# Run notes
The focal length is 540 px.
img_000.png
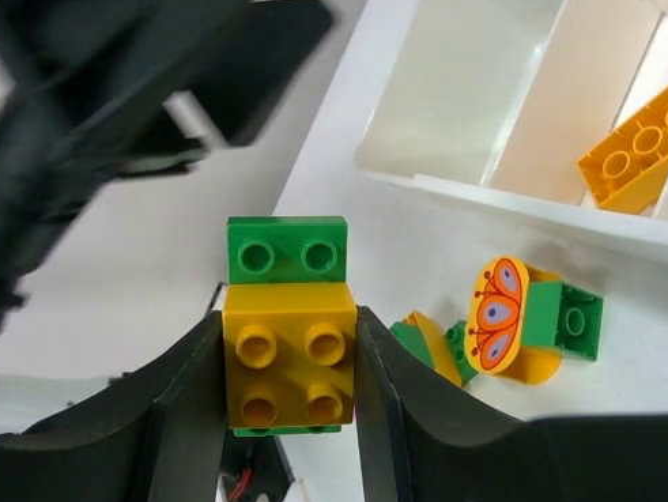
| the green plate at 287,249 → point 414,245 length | 29 cm |
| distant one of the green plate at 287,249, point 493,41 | Point 493,41 |
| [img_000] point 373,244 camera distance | 47 cm |
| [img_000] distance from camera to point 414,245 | 42 cm |
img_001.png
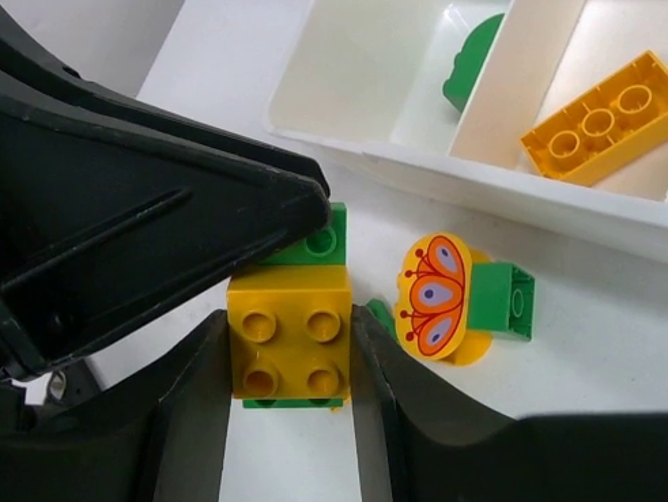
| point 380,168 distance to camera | 27 cm |
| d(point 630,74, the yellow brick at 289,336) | 20 cm |
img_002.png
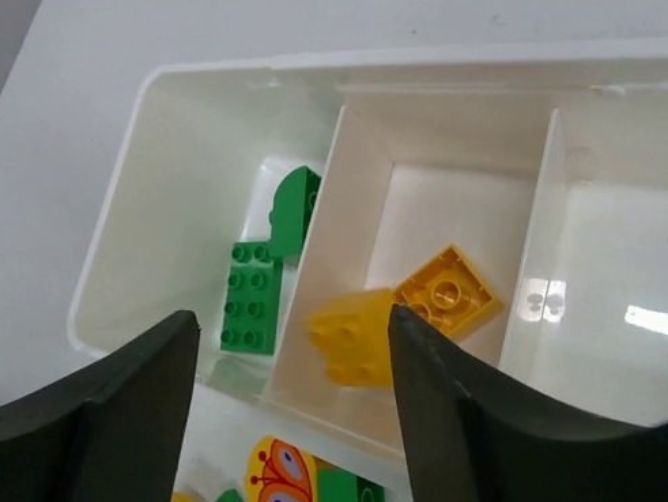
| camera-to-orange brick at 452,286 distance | 24 cm |
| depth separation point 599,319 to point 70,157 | 21 cm |
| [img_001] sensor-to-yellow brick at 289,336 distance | 14 cm |
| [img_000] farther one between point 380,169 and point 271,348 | Point 380,169 |
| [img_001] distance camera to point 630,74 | 24 cm |
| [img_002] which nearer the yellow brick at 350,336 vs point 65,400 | Point 65,400 |
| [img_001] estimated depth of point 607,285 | 24 cm |
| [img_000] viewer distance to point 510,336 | 27 cm |
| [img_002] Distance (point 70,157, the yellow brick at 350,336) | 33 cm |
